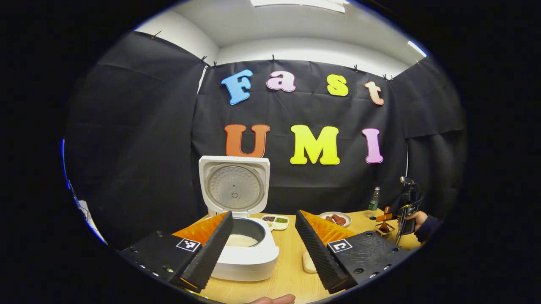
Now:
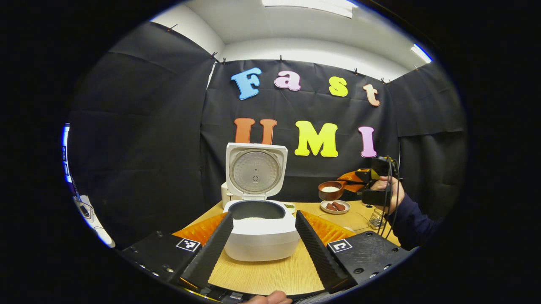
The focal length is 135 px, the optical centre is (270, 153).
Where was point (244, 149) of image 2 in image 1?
[219, 163]
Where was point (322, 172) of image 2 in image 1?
[322, 182]
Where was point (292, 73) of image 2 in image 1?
[285, 73]
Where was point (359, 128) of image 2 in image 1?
[363, 130]
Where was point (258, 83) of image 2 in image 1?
[249, 86]
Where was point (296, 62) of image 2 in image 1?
[290, 61]
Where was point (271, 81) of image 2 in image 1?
[264, 83]
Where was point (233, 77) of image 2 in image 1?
[223, 81]
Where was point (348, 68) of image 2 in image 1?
[347, 65]
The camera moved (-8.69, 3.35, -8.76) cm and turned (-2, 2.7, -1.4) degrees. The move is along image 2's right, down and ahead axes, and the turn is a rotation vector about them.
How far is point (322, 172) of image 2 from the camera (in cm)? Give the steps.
In image 1: (322, 182)
Lens distortion: too large to triangulate
Depth ≈ 96.5 cm
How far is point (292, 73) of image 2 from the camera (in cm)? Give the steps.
In image 1: (285, 73)
Lens distortion: too large to triangulate
Depth ≈ 97.9 cm
